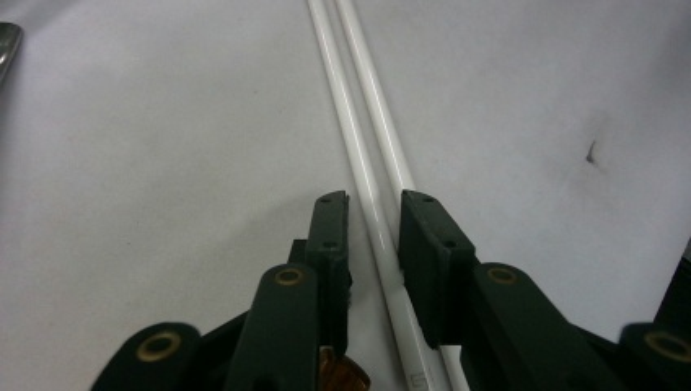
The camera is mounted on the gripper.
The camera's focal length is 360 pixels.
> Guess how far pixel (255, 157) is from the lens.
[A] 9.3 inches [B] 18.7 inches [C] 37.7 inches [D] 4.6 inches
D
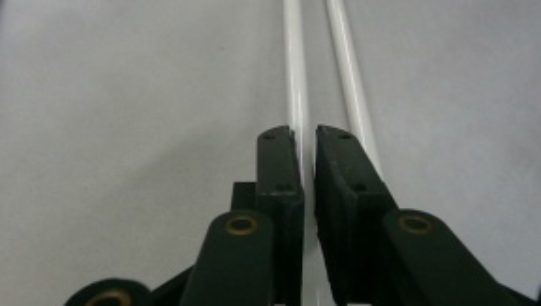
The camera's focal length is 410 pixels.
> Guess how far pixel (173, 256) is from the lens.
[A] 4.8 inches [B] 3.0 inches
A
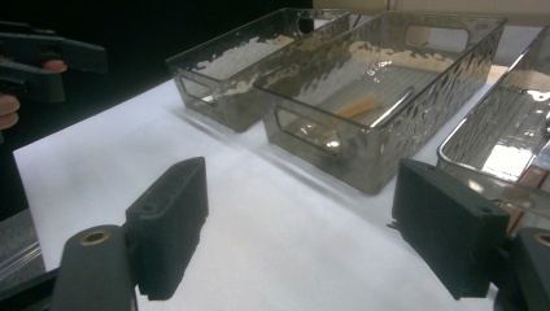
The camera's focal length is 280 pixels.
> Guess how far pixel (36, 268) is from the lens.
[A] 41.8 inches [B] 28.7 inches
A
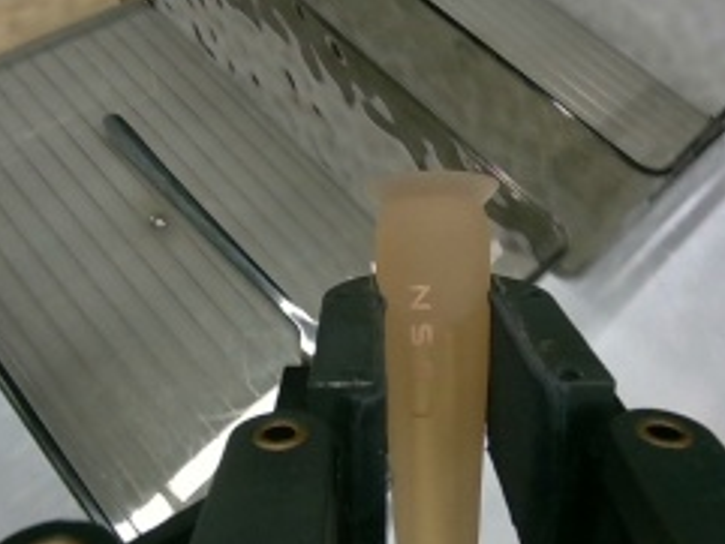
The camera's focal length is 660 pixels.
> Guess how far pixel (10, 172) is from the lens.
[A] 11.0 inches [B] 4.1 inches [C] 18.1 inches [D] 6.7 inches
A
